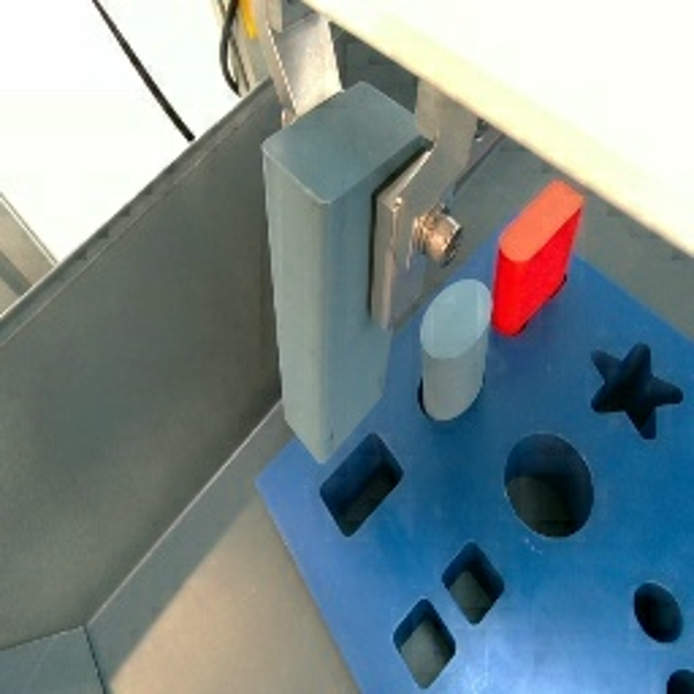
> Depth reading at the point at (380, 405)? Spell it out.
Twenty-six centimetres.
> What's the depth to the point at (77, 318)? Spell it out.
Twenty-three centimetres.
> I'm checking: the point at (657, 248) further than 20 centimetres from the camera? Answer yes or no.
Yes.
